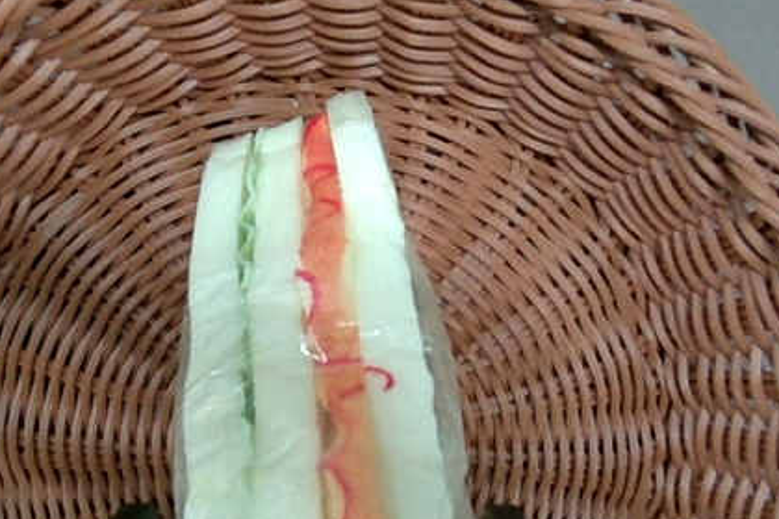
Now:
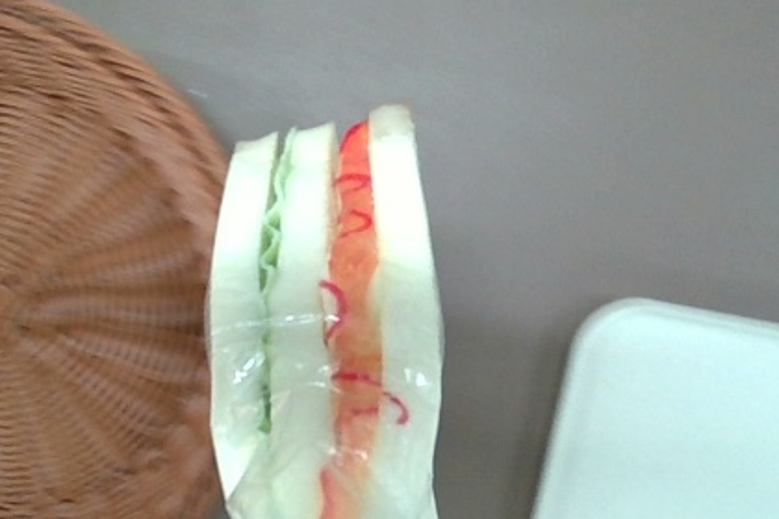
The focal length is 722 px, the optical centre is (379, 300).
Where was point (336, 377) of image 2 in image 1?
moved
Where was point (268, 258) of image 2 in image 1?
moved
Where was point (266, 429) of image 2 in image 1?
moved
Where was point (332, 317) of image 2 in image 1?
moved
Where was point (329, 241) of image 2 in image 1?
moved
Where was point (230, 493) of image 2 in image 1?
moved
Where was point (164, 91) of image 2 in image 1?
out of view
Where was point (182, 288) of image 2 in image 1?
[624, 499]
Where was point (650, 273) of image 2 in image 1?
out of view
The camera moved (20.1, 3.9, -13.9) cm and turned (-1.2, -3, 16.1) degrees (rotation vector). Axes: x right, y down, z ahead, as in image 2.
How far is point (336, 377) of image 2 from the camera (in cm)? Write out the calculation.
Match in image 1: it moved, so can't triangulate
Depth ≈ 13.6 cm
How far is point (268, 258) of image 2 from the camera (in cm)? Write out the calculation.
Match in image 1: it moved, so can't triangulate
Depth ≈ 14.9 cm
